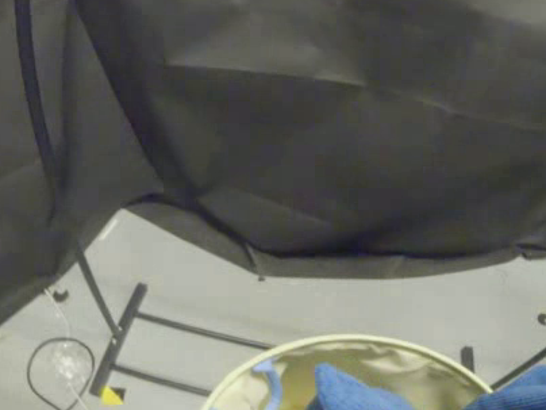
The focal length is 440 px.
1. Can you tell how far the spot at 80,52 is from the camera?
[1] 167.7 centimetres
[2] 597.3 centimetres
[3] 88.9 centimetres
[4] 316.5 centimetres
[3]
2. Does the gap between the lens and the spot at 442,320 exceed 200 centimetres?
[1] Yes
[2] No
[2]
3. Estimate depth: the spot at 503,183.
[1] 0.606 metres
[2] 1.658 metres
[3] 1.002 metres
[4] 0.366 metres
[3]
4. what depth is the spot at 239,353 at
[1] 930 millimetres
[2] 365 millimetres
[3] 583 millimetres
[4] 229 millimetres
[1]
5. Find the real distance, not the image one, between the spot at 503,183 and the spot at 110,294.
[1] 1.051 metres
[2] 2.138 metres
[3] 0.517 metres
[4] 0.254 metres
[1]
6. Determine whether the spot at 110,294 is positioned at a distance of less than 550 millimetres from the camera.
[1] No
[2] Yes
[1]
